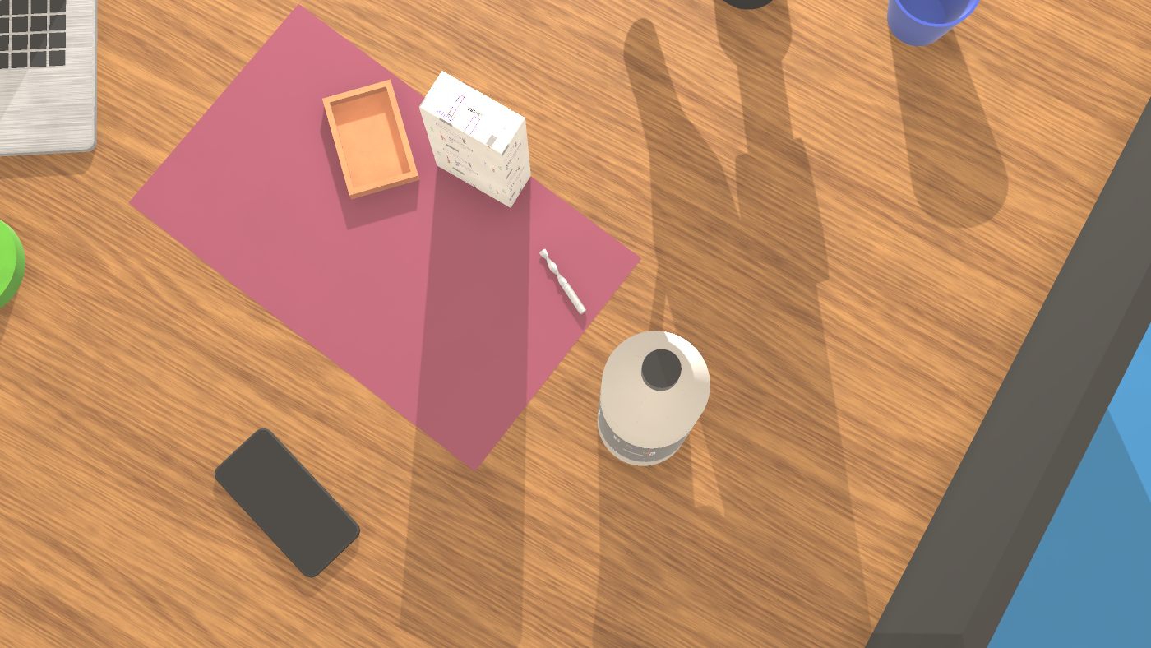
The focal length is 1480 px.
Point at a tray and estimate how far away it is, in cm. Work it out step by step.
Location: (370, 139)
Edge pixels: (356, 88), (385, 189)
Span in the image = sqrt((385 - 356)^2 + (189 - 88)^2) = 105 px
Actual span ≈ 10.9 cm
Depth = focal length * actual span / span in the image = 1480 * 10.9 / 105 = 153.6 cm
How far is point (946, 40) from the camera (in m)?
1.50
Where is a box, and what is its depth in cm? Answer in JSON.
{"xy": [477, 138], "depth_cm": 129.7}
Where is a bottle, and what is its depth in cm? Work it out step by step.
Location: (651, 396)
Edge pixels: (604, 369), (693, 425)
Span in the image = sqrt((693 - 604)^2 + (425 - 369)^2) = 105 px
Actual span ≈ 8.4 cm
Depth = focal length * actual span / span in the image = 1480 * 8.4 / 105 = 118.4 cm
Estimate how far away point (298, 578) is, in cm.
139.8
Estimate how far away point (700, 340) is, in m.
1.44
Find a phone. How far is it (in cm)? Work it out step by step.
Location: (287, 502)
Edge pixels: (237, 449), (337, 556)
Span in the image = sqrt((337 - 237)^2 + (556 - 449)^2) = 146 px
Actual span ≈ 14.1 cm
Depth = focal length * actual span / span in the image = 1480 * 14.1 / 146 = 142.9 cm
